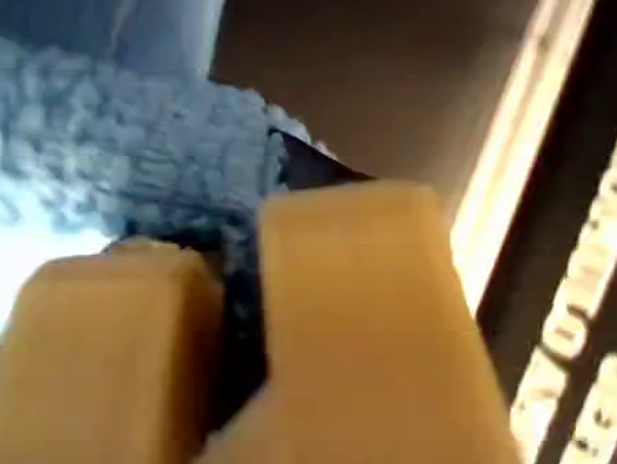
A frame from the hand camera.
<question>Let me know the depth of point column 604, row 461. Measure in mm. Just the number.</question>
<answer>454</answer>
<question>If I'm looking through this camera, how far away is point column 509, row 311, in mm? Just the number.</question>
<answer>486</answer>
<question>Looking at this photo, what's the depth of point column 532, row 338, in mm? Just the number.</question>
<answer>478</answer>
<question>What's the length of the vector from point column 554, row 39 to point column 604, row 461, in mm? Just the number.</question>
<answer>277</answer>
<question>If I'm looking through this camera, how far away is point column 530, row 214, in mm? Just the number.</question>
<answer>477</answer>
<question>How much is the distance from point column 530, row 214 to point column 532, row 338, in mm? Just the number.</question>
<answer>86</answer>
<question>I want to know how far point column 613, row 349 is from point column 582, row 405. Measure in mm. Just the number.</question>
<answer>44</answer>
